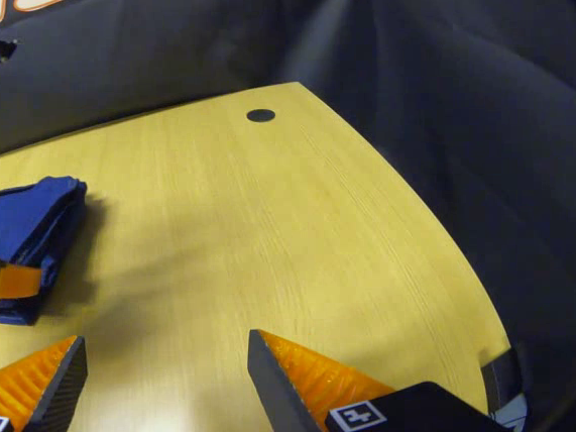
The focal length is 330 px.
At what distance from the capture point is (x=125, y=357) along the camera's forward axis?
0.26 m

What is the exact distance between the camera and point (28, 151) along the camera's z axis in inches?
20.96

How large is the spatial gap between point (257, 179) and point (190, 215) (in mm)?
113

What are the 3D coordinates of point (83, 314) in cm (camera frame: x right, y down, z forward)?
(-21.3, 12.8, 28.7)

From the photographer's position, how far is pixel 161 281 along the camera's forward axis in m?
0.33

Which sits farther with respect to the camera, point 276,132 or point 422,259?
point 276,132

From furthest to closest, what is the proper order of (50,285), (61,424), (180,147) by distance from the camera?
(180,147) > (50,285) > (61,424)

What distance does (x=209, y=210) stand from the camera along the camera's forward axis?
41.0cm

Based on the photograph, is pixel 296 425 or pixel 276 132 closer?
pixel 296 425

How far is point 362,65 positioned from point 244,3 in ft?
1.24

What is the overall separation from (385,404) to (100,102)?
72.0 cm

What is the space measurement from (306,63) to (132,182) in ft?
1.75

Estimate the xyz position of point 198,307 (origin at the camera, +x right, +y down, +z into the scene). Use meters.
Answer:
(-0.086, 0.106, 0.309)

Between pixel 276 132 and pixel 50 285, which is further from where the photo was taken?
pixel 276 132

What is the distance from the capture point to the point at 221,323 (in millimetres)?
297

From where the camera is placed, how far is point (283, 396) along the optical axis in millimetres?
103

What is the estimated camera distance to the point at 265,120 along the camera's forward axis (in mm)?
585

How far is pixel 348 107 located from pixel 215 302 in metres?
0.76

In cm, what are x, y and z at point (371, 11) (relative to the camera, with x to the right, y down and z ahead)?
(28.6, -57.5, 67.8)

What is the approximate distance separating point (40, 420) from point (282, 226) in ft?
1.12

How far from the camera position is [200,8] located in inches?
19.90

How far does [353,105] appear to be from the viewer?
2.873ft

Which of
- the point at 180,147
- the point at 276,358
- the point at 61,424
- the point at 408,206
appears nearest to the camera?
the point at 61,424
